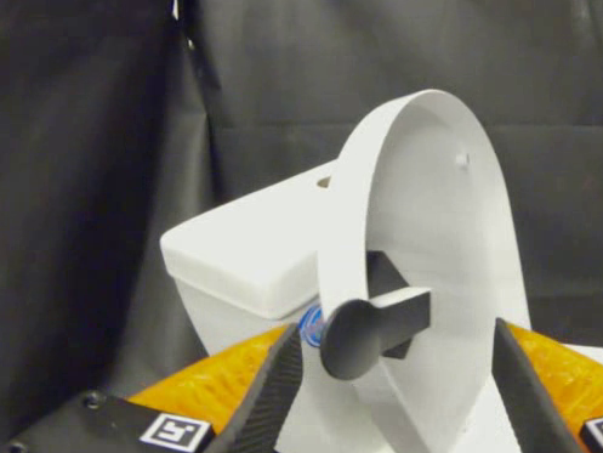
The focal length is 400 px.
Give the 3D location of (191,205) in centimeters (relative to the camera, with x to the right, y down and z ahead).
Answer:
(-17.6, -3.2, 61.2)

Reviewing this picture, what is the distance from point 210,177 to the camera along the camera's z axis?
0.648 meters

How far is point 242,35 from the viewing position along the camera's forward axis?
609mm

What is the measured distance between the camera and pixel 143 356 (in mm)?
485

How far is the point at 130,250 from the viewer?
1.711 feet

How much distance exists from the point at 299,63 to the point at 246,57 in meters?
0.093

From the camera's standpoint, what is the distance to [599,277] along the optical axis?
0.590m

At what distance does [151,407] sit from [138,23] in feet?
1.911

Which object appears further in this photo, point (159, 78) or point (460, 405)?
point (159, 78)

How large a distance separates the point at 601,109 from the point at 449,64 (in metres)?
0.271

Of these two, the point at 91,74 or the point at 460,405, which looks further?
the point at 91,74

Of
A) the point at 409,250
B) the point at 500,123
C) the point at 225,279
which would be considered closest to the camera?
the point at 225,279

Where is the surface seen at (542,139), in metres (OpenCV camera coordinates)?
(0.383, -0.157, 0.538)

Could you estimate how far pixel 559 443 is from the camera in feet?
0.216

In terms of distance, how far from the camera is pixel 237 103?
650 millimetres

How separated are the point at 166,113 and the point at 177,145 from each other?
2.35 inches

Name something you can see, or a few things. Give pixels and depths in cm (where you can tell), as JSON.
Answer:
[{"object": "dark grey knob-shaped handle", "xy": [370, 329]}, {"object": "small black-and-white square marker", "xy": [175, 432], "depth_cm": 8.0}]

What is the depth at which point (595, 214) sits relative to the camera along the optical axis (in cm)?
55.2
